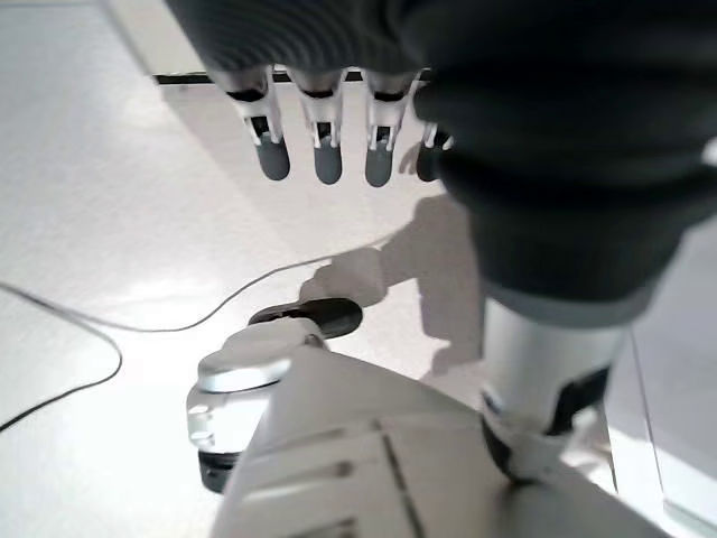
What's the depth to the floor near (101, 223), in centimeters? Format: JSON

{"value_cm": 67.9}

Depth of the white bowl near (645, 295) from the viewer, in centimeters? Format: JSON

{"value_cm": null}

